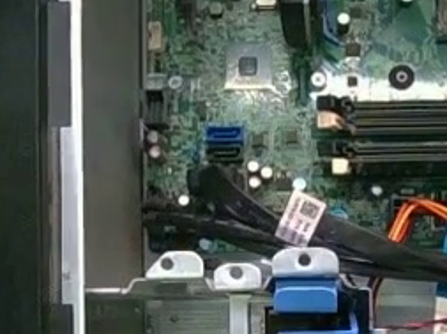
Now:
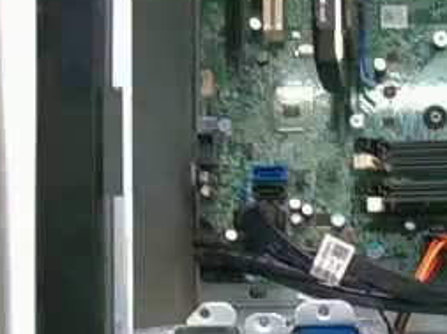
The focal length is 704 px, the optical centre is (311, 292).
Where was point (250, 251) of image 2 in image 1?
[206, 213]
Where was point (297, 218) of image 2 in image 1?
[256, 182]
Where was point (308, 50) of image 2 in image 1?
[267, 2]
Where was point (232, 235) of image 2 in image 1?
[184, 201]
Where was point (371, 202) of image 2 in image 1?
[337, 163]
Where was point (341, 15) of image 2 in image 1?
out of view
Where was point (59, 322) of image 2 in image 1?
out of view
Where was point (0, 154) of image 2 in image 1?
out of view
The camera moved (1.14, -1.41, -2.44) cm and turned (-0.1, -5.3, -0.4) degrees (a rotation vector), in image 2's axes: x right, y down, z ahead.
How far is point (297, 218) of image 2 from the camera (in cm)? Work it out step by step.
Same point in image 1: (256, 182)
Lens distortion: small
Corrected for the turn = (256, 182) rotated by (0.1, 5.3, 0.4) degrees = (322, 181)
Disparity in y = 181 − 218 = -37 px
Pixels from centre = 181 − 292 = -111 px
Depth = (focal length × move down − pixels from centre × move ahead) ÷ disparity = (704 × (-1.41) − (-111) × (-2.44)) ÷ (-37) = (-992.64 − 270.84) ÷ (-37) = -1263.48 ÷ (-37) = 34.1 cm
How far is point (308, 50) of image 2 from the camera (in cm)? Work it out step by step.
Same point in image 1: (267, 2)
Lens distortion: small
Corrected for the turn = (267, 2) rotated by (0.1, 5.3, 0.4) degrees = (334, 1)
Disparity in y = 1 − 50 = -49 px
Pixels from centre = 1 − 292 = -291 px
Depth = (focal length × move down − pixels from centre × move ahead) ÷ disparity = (704 × (-1.41) − (-291) × (-2.44)) ÷ (-49) = (-992.64 − 710.04) ÷ (-49) = -1702.68 ÷ (-49) = 34.7 cm
